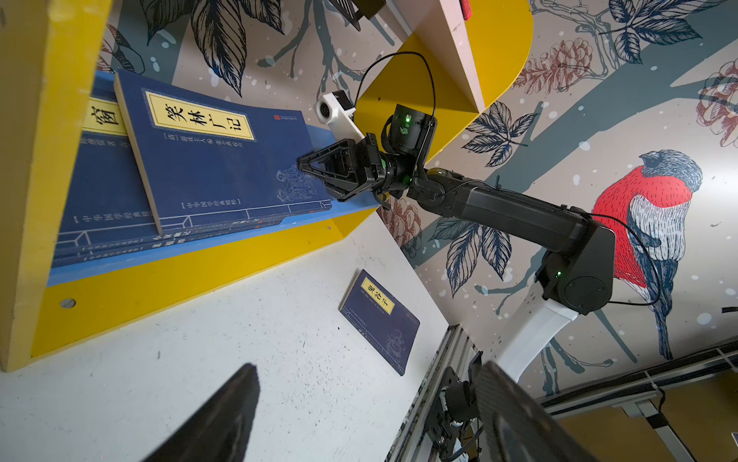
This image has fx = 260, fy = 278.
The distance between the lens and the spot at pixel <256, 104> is 0.652 meters.
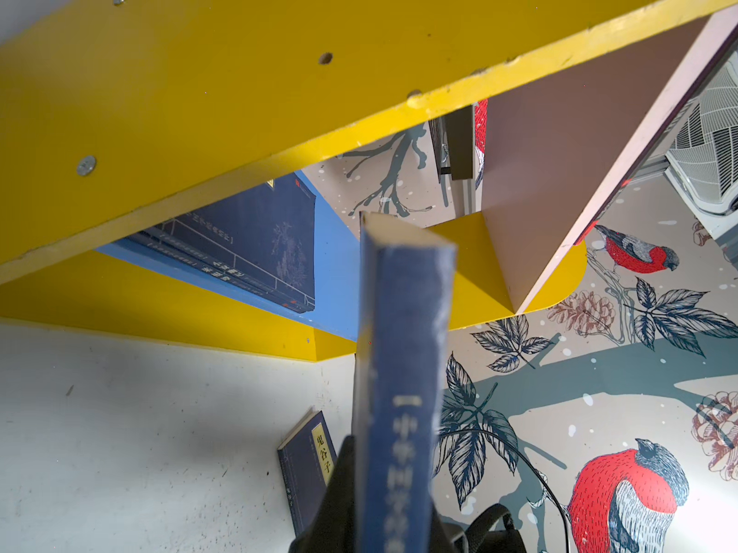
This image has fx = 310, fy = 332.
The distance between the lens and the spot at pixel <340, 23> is 0.129 meters.
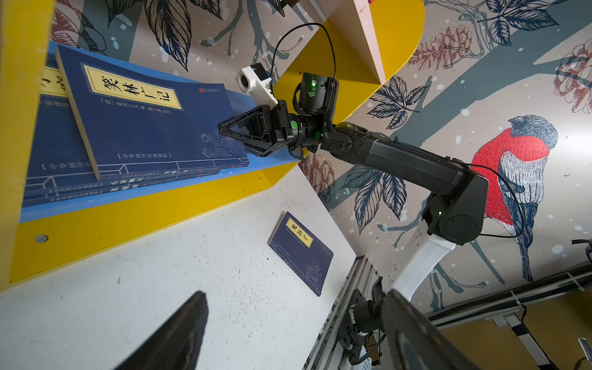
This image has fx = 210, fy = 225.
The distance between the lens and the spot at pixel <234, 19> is 0.561 meters.
